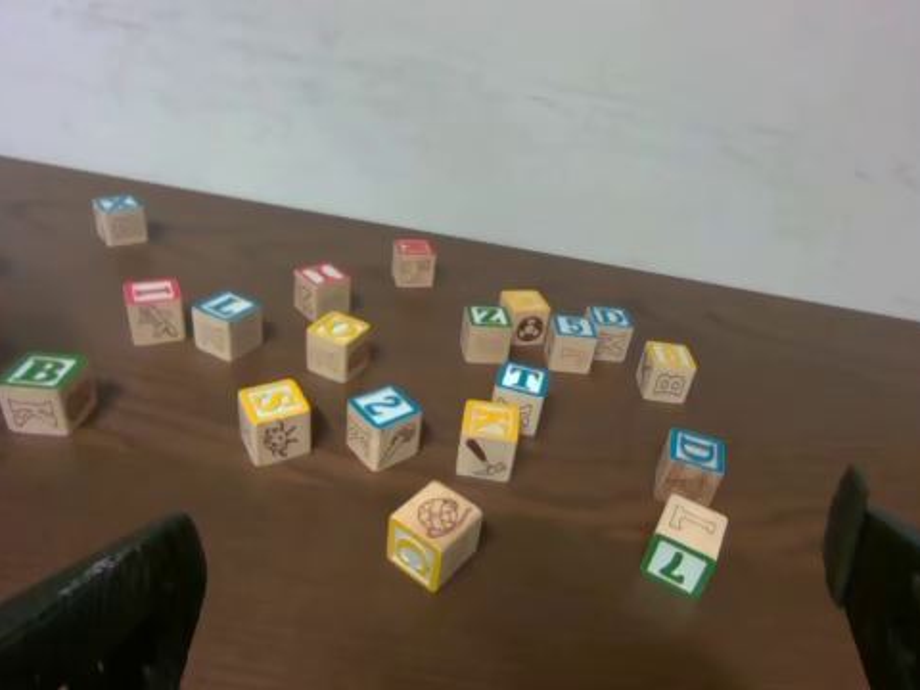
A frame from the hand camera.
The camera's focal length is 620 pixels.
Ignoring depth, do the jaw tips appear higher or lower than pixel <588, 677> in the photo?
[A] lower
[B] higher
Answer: B
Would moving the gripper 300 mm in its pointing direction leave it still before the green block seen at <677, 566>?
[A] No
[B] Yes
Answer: A
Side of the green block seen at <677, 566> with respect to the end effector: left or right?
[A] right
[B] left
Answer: A
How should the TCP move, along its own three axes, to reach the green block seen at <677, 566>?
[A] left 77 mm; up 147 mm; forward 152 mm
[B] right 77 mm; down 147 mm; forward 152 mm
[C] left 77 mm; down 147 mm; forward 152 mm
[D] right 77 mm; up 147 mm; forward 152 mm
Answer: B
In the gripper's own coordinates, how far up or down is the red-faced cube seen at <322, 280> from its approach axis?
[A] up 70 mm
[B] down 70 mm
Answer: B
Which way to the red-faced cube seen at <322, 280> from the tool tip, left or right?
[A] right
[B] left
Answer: B
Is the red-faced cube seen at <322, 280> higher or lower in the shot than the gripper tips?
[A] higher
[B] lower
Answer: A
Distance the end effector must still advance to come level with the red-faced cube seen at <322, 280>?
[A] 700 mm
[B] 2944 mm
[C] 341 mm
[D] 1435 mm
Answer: C
